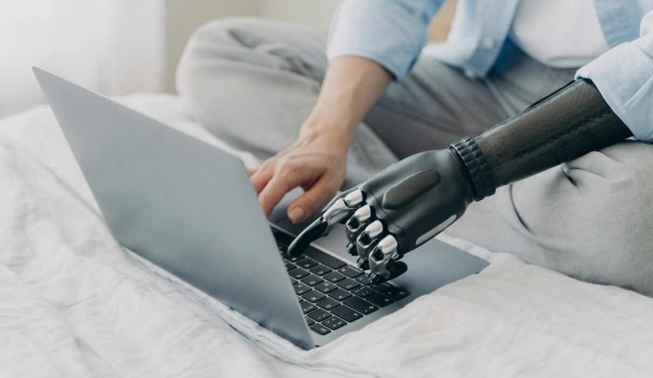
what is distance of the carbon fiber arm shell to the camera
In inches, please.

about 39.0 inches

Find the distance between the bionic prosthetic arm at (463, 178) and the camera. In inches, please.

about 37.4 inches

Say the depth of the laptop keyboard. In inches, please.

about 36.7 inches

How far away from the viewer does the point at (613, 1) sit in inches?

about 47.2 inches

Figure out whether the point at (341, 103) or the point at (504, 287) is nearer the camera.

the point at (504, 287)

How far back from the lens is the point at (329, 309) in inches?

about 35.3 inches

